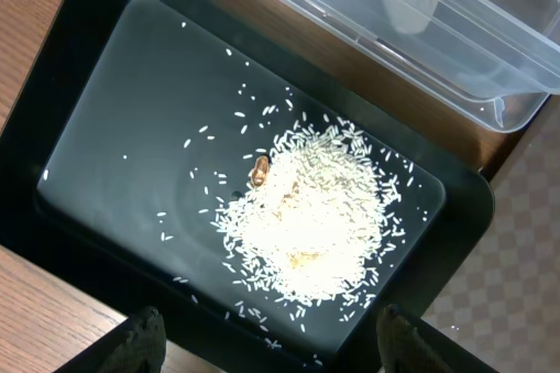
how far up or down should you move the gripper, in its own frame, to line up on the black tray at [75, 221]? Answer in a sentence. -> The gripper should go 5.4 cm down.
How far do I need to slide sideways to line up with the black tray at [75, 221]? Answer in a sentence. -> It's 13.7 cm to the left.
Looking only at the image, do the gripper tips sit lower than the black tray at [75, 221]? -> Yes.
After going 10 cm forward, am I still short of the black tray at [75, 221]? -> yes
